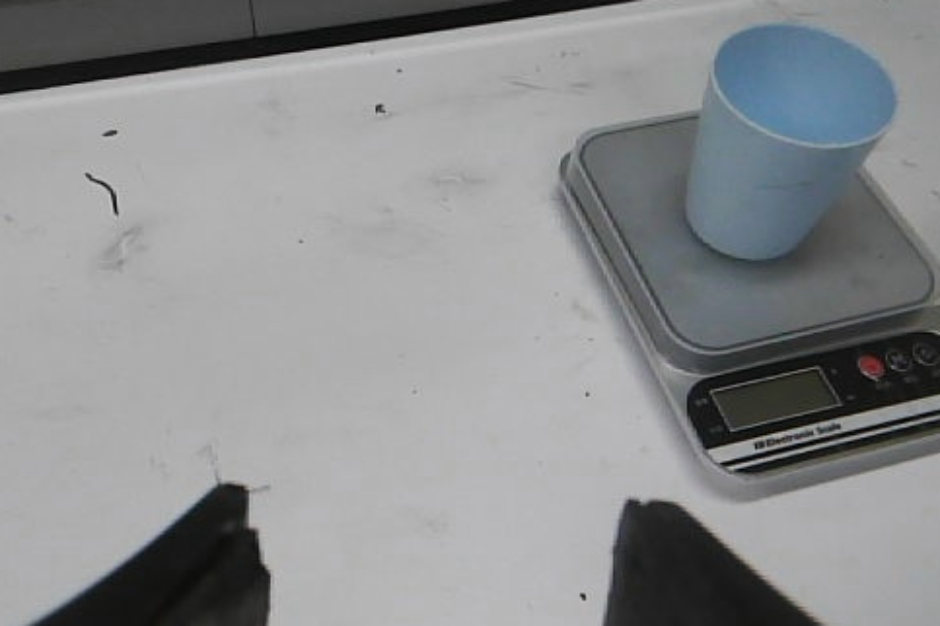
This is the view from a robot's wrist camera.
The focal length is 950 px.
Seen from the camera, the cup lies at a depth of four hundred twenty-seven millimetres.
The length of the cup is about one hundred millimetres.
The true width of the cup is sixty-five millimetres.
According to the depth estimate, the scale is four hundred twenty-seven millimetres from the camera.
